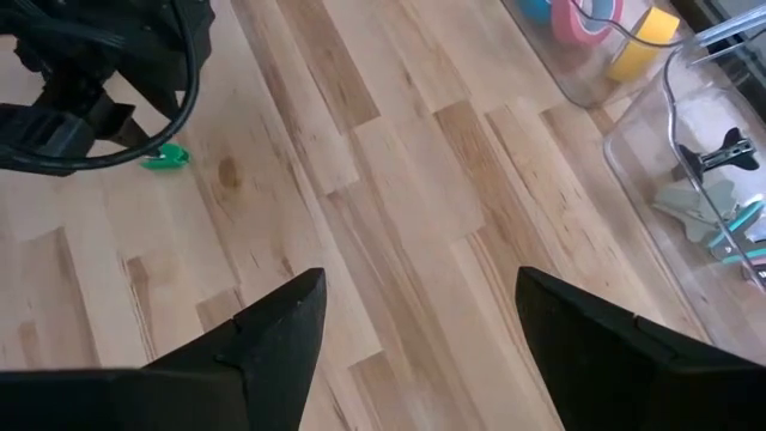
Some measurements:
For pointing at the yellow tape roll, the required shift in the wrist image is up.
I need to move sideways to line up with the yellow tape roll, and the move is 211 millimeters right.
